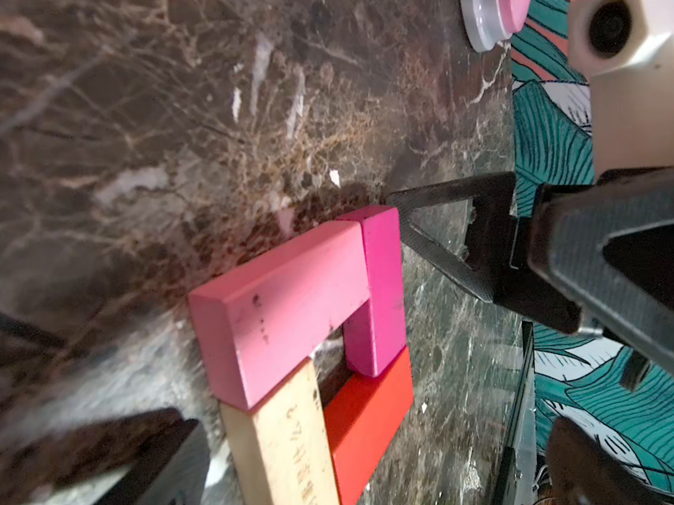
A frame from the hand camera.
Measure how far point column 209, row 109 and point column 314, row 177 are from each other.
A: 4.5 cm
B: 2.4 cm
A
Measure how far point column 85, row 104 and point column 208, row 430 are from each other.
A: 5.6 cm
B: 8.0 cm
B
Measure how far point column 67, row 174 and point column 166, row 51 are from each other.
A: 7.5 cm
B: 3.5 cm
B
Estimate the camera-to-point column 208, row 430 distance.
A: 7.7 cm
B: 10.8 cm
B
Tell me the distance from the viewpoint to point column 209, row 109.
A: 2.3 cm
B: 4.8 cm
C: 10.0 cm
C
